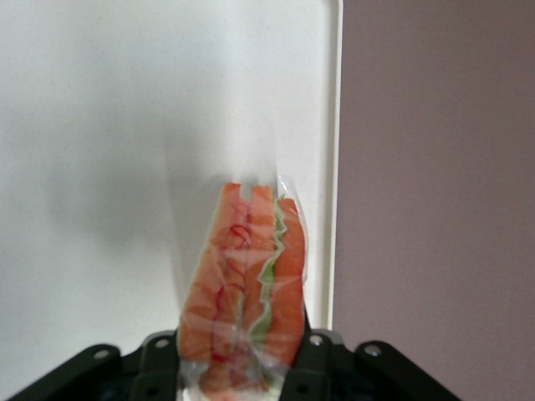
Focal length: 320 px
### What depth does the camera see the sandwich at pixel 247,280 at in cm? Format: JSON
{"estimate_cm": 12.9}

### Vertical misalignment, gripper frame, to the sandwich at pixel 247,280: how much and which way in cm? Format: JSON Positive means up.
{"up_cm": 2.5}

